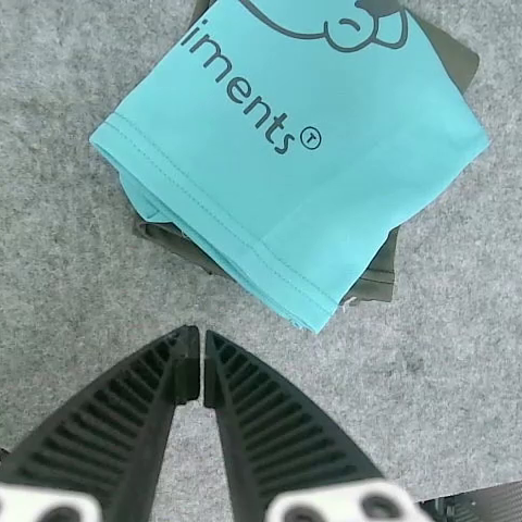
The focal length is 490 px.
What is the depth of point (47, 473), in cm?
8.0
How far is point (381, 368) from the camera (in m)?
0.322
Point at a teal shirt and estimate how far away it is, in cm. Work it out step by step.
Pixel: (311, 163)
Opposite edges: (186, 33), (396, 224)
Apparent size = √((396 - 186)² + (224 - 33)²) = 284 px
Actual size ≈ 13.8 cm
Distance from the camera = focal length · actual size / apparent size = 490 · 13.8 / 284 = 23.8 cm
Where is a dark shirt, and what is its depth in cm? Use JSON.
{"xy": [162, 231], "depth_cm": 24.2}
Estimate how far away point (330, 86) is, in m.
0.251
